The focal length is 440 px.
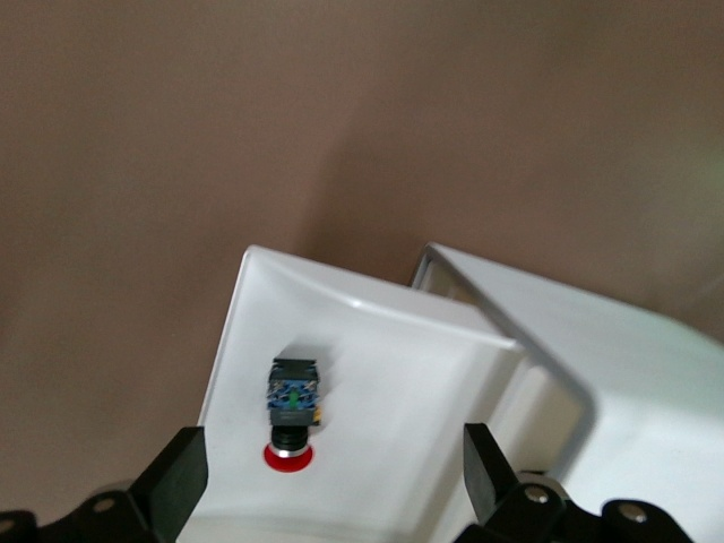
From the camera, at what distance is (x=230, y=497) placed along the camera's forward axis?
37.1cm

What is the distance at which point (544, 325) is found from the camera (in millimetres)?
306

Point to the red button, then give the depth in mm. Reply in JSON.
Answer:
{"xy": [291, 416], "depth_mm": 321}

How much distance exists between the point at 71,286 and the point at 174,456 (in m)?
0.385

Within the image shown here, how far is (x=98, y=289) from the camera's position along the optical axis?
434 millimetres

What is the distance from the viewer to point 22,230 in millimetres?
403

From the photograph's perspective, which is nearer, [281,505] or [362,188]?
[281,505]

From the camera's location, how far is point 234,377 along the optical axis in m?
0.324

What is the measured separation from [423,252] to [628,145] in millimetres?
251

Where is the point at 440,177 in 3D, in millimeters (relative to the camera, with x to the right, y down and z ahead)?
(78, -99, 449)

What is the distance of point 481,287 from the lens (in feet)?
1.135

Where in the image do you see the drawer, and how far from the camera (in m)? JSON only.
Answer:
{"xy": [373, 328], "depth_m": 0.330}

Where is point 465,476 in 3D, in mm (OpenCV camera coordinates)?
(34, 69, 147)

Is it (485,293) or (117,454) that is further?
(117,454)

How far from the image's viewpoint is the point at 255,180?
422 millimetres

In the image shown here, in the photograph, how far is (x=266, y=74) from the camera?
390 millimetres

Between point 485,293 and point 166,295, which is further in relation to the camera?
point 166,295

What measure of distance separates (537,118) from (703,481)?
0.339m

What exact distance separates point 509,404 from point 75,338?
427mm
